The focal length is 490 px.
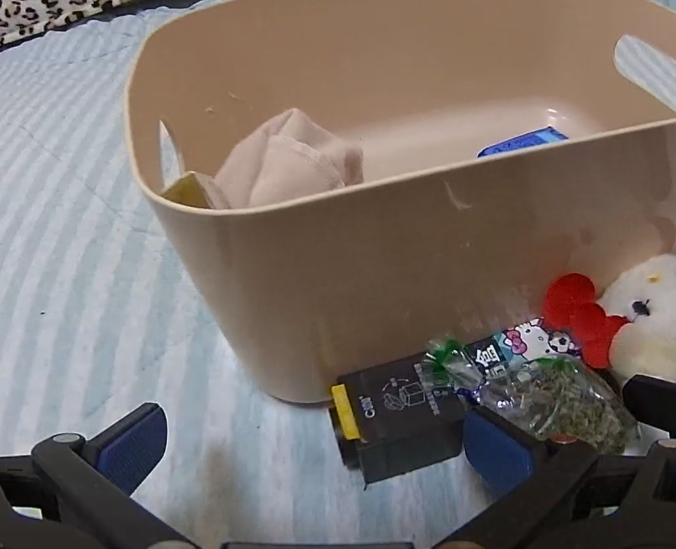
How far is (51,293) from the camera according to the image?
0.243 m

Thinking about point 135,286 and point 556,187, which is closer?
point 556,187

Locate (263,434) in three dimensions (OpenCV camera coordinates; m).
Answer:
(-0.030, 0.064, 0.190)

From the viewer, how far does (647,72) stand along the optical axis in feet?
1.263

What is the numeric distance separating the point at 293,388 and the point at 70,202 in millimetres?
216

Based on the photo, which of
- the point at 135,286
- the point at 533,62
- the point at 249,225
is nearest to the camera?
the point at 249,225

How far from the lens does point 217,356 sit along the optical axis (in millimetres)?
216

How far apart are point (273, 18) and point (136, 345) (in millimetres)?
195

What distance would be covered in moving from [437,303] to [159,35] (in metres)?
0.192

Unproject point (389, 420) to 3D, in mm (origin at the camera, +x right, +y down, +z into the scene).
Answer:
(18, 50, 162)

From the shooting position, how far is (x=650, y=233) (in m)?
0.174

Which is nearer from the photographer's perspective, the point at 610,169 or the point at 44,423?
the point at 610,169

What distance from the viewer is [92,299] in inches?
9.44

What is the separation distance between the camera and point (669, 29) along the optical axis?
222mm

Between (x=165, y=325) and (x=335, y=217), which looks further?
(x=165, y=325)

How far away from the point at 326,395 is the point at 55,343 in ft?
0.475

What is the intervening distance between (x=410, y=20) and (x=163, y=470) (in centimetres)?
28.6

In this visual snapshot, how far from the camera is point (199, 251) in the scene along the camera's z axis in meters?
0.129

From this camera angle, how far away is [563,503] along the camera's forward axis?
0.072 m

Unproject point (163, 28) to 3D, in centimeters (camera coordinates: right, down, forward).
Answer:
(-9.1, -13.1, 22.5)

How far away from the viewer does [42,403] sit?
0.654ft

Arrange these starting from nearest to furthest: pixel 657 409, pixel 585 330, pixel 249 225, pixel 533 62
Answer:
pixel 249 225 < pixel 657 409 < pixel 585 330 < pixel 533 62

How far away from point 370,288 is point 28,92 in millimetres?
498
